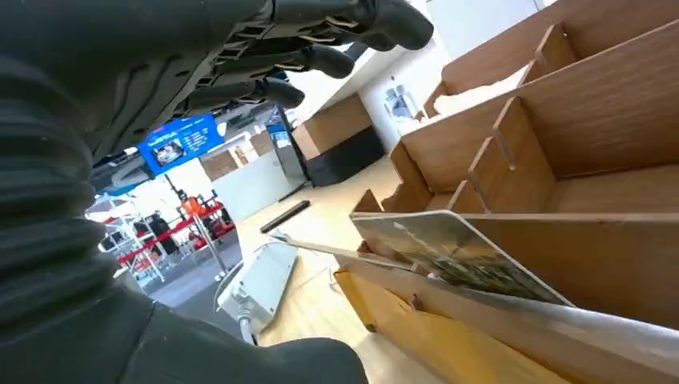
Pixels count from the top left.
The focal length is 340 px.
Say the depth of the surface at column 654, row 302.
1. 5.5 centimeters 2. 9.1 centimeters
2.
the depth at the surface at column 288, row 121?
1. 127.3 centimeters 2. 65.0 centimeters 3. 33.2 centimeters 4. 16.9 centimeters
1.
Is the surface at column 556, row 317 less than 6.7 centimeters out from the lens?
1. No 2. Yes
1.
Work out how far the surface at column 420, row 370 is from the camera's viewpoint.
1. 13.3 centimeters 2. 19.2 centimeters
2.
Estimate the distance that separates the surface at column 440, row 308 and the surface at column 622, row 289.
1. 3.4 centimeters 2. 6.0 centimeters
2.
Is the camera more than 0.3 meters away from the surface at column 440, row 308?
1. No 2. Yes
1.
